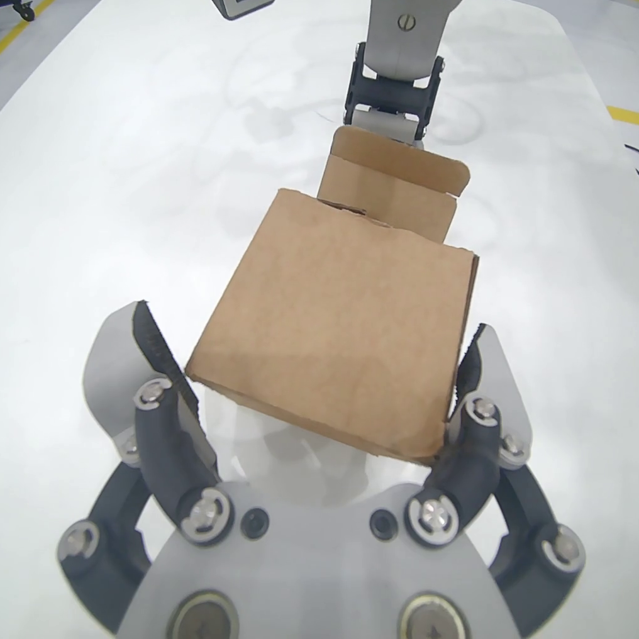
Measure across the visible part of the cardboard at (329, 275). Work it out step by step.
Physical size ≈ 8.0 cm
Endpoints: (249, 246), (463, 325)
Apparent size = √((463 − 249)² + (325 − 246)²) = 228 px
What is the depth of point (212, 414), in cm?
15.6
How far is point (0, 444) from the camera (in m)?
0.142
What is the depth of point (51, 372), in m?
0.159
